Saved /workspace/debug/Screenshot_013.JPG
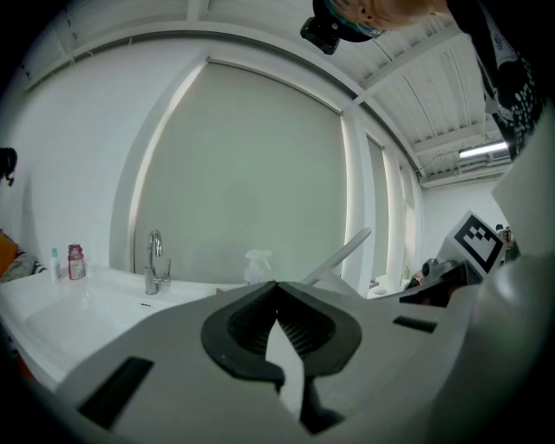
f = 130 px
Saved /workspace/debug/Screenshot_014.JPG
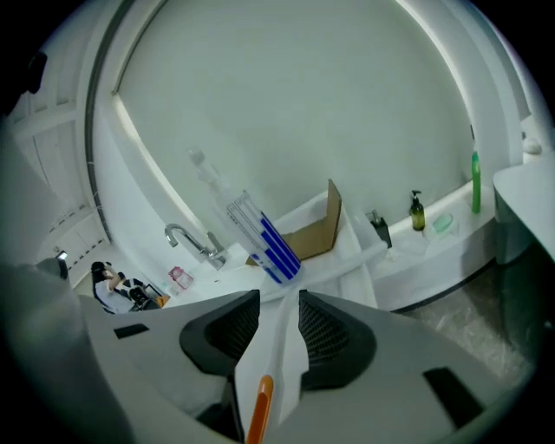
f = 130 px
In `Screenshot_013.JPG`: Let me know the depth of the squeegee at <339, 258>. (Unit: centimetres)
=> 19.4
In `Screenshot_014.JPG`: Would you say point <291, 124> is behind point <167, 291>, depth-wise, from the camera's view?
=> No.
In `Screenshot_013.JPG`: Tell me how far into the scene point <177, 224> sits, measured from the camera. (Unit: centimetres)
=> 61.5
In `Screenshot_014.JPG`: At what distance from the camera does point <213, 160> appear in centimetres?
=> 54.6
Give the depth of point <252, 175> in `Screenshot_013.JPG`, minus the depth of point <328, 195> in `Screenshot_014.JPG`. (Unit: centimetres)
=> 51.3
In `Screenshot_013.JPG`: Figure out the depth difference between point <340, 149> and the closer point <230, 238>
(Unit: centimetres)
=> 47.1
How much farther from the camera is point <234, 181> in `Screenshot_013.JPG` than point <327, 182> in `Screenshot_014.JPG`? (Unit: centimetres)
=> 27.0
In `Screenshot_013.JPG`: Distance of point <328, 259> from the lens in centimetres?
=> 103.1
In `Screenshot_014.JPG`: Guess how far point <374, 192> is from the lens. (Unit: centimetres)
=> 45.3
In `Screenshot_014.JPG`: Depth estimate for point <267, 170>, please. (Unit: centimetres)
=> 51.9
